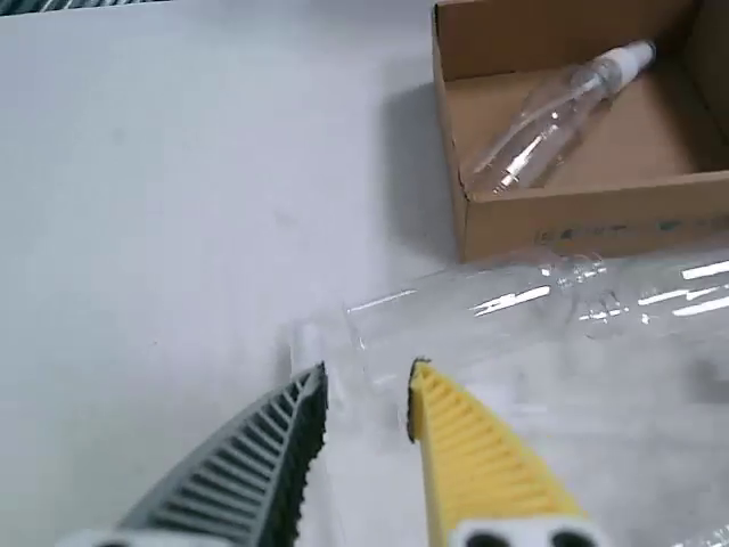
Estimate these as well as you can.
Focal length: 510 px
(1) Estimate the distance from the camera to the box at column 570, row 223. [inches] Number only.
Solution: 10.2
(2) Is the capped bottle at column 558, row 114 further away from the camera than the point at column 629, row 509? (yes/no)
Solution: yes
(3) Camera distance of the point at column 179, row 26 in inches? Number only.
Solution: 17.1
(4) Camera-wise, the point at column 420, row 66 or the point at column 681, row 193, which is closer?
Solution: point at column 681, row 193
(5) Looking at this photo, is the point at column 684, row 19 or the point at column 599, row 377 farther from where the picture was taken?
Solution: point at column 684, row 19
